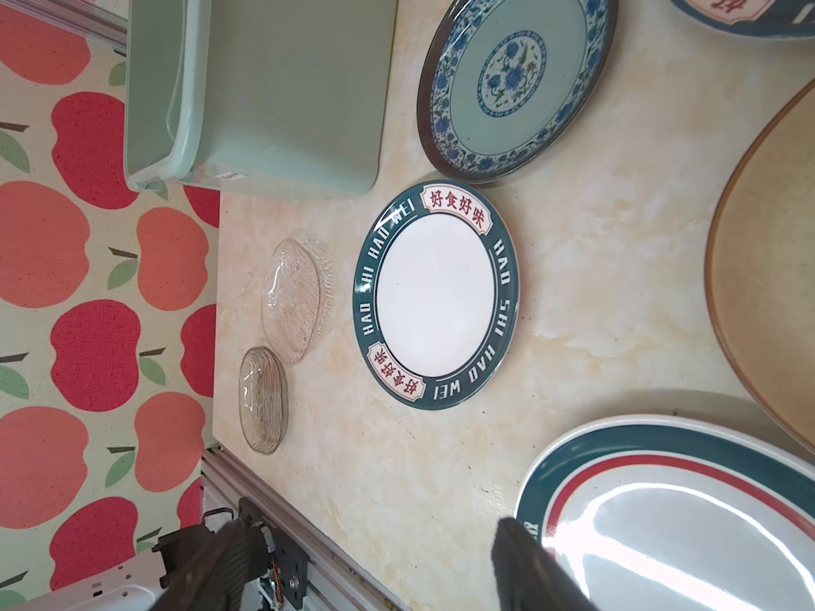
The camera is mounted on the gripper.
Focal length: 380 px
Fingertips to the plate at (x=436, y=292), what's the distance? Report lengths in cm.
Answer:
26.0 cm
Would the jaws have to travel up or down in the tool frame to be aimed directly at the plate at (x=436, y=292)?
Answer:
down
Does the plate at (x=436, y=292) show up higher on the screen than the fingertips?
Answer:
yes
